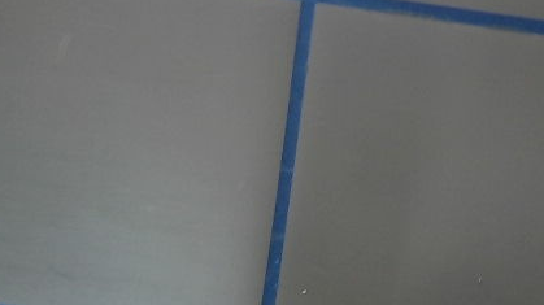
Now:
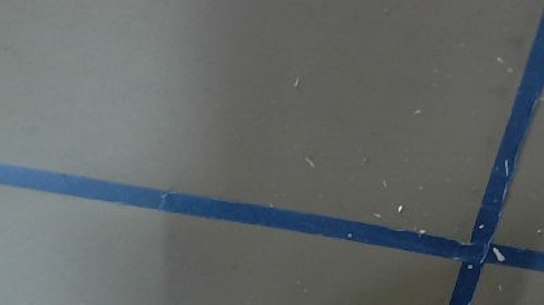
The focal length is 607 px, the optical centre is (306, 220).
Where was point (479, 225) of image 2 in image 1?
out of view
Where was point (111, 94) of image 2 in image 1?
[374, 292]
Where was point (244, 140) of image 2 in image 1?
out of view
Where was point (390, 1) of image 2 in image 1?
[532, 235]
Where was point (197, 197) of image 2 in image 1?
out of view
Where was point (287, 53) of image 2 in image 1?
[477, 265]
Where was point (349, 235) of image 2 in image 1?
out of view
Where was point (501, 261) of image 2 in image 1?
out of view
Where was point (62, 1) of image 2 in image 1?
[353, 242]
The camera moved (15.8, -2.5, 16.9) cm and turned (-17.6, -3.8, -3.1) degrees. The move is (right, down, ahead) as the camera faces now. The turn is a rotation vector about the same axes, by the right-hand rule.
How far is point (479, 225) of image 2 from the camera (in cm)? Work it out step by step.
Same point in image 1: out of view, so can't triangulate
Depth by eye ≈ 26.6 cm
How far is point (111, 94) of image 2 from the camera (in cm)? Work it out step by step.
Same point in image 1: (374, 292)
Lens distortion: small
Without the rotation = (374, 292) rotated by (17.6, 3.8, 3.1) degrees = (417, 108)
Shift in x = 417 - 111 = 306 px
Pixels from centre = 417 - 306 = 111 px
Depth = (focal length × move right - pixels from centre × move ahead) / shift = (607 × 15.8 - 111 × 16.9) / 306 = (9590.6 - 1875.9) / 306 = 7714.7 / 306 = 25.2 cm
